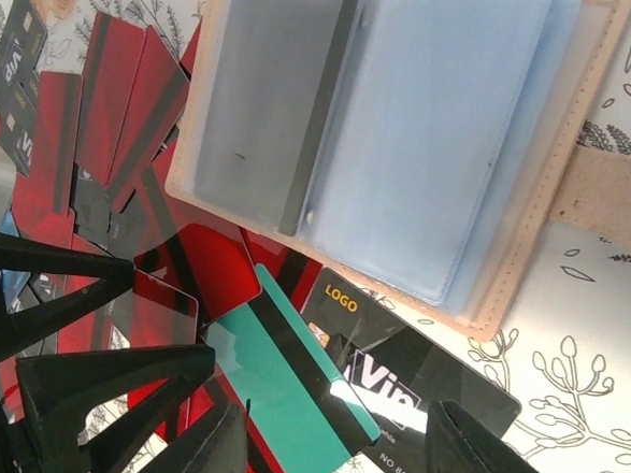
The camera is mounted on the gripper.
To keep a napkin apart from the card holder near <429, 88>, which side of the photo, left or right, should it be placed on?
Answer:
Left.
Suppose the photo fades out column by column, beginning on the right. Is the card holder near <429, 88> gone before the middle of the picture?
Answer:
Yes.
